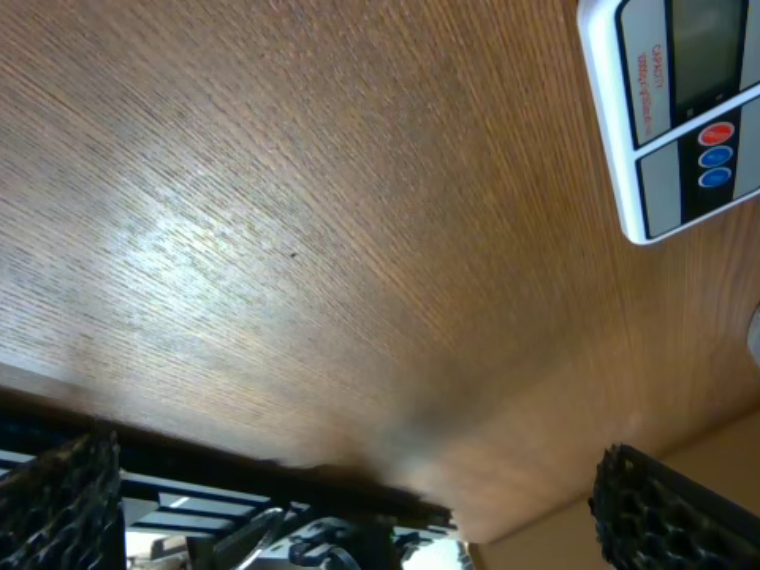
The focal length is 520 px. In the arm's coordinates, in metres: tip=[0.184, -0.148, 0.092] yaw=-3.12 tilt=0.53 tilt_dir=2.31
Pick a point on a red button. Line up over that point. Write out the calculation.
Red button: pixel (718, 133)
Where the gripper would land: (241, 153)
Offset right in the picture ≈ 0.184 m
Offset up in the picture ≈ -0.018 m (as if seen from straight overhead; perspective puts the point's pixel above the landing spot)
Picture right, in the arm's axes = (cos(yaw), sin(yaw)) = (cos(-3.12), sin(-3.12)) = (-1.000, -0.022)
Picture up, in the arm's axes = (-sin(yaw), cos(yaw)) = (0.022, -1.000)
Move = offset right * picture right + offset up * picture up = 0.184 * (-1.000, -0.022) + (-0.018) * (0.022, -1.000) = (-0.184, 0.014) m
Target = tip + move = (0.184, -0.148) + (-0.184, 0.014) = (0.000, -0.134) m
Length of the move = sqrt((-0.184)^2 + 0.014^2) = 0.185 m
Lined up to begin with (within 0.02 m)? 0.185 >= 0.02, so no
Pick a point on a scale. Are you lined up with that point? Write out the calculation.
Scale: pixel (732, 78)
Where the gripper would land: (241, 153)
Offset right in the picture ≈ 0.172 m
Offset up in the picture ≈ 0.007 m
Picture right, in the arm's axes = (cos(yaw), sin(yaw)) = (cos(-3.12), sin(-3.12)) = (-1.000, -0.022)
Picture up, in the arm's axes = (-sin(yaw), cos(yaw)) = (0.022, -1.000)
Move = offset right * picture right + offset up * picture up = 0.172 * (-1.000, -0.022) + 0.007 * (0.022, -1.000) = (-0.172, -0.011) m
Target = tip + move = (0.184, -0.148) + (-0.172, -0.011) = (0.012, -0.159) m
Length of the move = sqrt((-0.172)^2 + (-0.011)^2) = 0.172 m
Lined up (within 0.02 m)? 0.172 >= 0.02, so no
